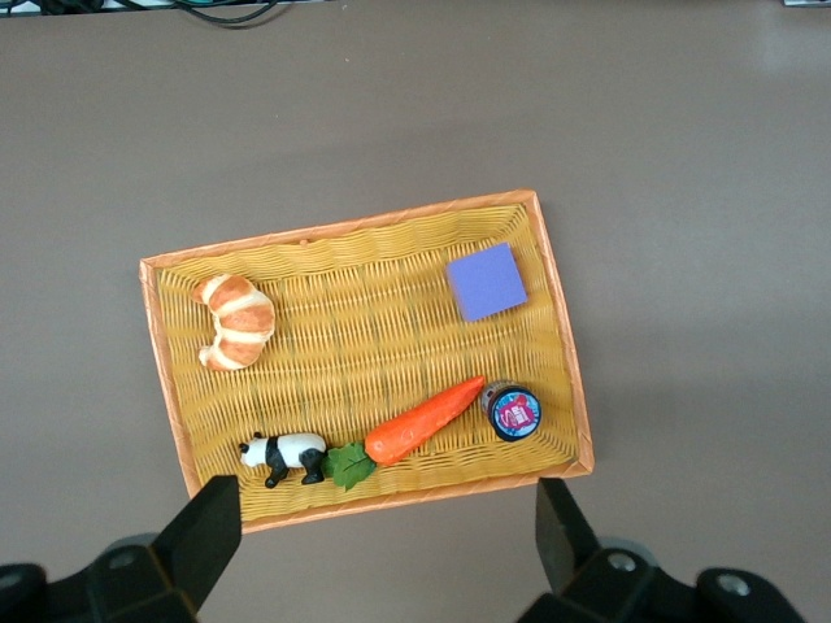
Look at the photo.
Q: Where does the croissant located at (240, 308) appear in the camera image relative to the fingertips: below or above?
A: Above.
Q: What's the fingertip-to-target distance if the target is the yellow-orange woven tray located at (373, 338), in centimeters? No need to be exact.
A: Approximately 38 cm.
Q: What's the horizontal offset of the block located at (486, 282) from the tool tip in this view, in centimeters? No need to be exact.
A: 7 cm to the right.
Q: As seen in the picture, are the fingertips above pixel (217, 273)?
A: No.
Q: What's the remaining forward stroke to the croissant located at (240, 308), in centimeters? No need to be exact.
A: Approximately 34 cm.
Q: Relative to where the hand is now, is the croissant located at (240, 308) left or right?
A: Left.
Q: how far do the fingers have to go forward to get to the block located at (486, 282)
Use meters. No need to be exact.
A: Approximately 0.33 m.
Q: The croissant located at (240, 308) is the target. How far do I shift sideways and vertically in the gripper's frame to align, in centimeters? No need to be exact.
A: 17 cm to the left, then 4 cm up.
